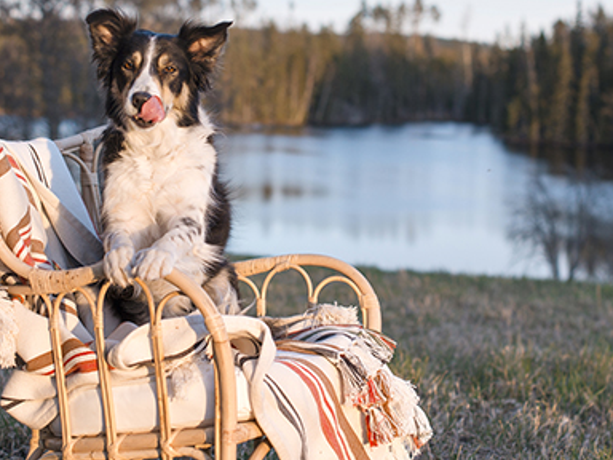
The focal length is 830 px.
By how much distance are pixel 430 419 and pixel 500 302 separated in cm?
438

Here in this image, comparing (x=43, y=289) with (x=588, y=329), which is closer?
(x=43, y=289)

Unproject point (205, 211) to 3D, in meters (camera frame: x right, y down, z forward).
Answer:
(-0.33, -0.06, 2.70)

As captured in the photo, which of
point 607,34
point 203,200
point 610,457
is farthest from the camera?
point 607,34

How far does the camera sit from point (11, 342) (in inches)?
89.2

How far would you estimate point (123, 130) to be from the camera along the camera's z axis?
2.80m

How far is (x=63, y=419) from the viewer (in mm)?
2283

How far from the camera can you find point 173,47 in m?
2.84

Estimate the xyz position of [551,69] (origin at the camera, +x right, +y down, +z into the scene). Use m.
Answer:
(15.58, -10.25, 52.68)

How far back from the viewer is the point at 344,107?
245 ft

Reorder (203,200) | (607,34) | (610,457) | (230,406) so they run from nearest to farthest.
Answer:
(230,406) < (203,200) < (610,457) < (607,34)

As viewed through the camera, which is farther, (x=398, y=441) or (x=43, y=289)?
(x=398, y=441)

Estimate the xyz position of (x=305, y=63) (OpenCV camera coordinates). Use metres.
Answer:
(-0.09, -14.23, 69.84)

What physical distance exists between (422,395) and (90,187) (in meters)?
2.00

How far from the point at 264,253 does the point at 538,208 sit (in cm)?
1044

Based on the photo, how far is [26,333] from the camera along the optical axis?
231cm

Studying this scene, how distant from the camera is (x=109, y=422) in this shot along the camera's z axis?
2.24m

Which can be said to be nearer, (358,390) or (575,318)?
(358,390)

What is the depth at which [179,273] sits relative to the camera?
2.14 meters

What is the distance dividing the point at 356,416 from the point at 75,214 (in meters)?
1.11

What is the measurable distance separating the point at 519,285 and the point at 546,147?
4379 cm

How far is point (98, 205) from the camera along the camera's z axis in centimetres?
289

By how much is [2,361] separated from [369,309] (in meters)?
1.28
